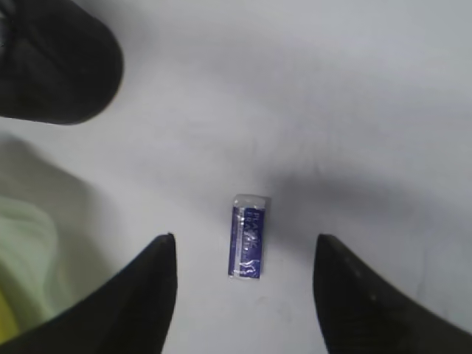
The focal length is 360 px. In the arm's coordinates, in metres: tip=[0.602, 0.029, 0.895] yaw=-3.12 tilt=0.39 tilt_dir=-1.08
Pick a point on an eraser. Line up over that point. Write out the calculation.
Eraser: at (248, 237)
Spot straight below the gripper: (275, 212)
Error right in the picture ≈ -0.016 m
Error up in the picture ≈ -0.015 m
Picture right, in the arm's axes = (cos(yaw), sin(yaw)) = (cos(-3.12), sin(-3.12)) = (-1.000, -0.022)
Picture up, in the arm's axes = (-sin(yaw), cos(yaw)) = (0.022, -1.000)
Move = error right × picture right + error up × picture up = -0.016 × (-1.000, -0.022) + (-0.015) × (0.022, -1.000) = (0.016, 0.015) m
New position = tip + move = (0.602, 0.029) + (0.016, 0.015) = (0.618, 0.044) m
Length of the move = √(0.016² + 0.015²) = 0.022 m
Already lined up (within 0.02 m)? 0.022 ≥ 0.02, so no
